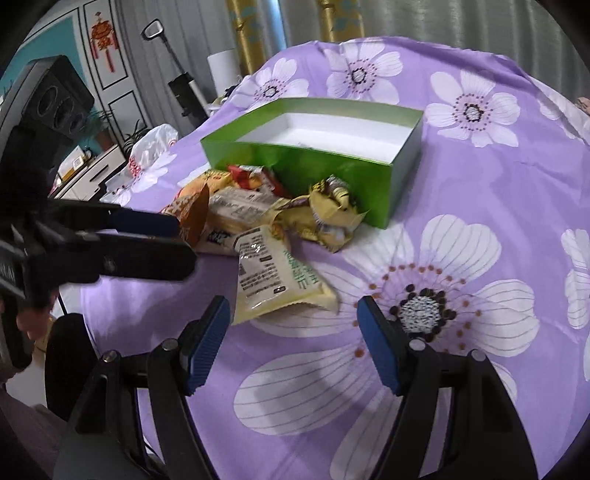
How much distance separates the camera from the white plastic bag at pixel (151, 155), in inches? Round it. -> 28
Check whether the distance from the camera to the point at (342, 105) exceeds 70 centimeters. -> No.
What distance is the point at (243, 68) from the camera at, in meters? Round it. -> 1.02
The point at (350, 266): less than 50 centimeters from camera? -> Yes.
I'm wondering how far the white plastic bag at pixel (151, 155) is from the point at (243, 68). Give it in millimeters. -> 779
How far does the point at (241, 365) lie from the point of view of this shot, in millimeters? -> 141
